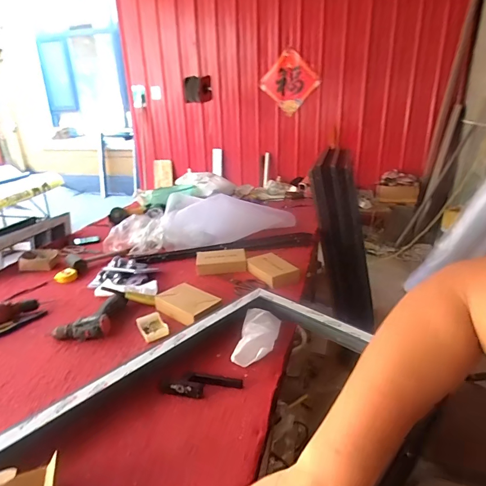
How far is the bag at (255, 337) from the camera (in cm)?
92.8
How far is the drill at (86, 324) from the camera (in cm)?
105.6
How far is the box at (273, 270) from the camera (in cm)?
129.0
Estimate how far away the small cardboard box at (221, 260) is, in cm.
139.8
